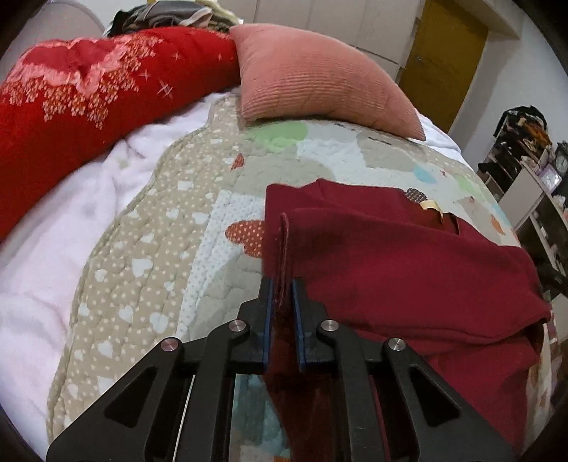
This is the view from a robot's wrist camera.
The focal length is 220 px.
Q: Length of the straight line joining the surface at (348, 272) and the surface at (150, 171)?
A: 225 mm.
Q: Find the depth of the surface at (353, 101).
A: 314 mm.
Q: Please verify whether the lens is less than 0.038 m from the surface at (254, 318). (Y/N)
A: N.
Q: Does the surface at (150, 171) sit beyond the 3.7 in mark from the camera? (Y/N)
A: Y.
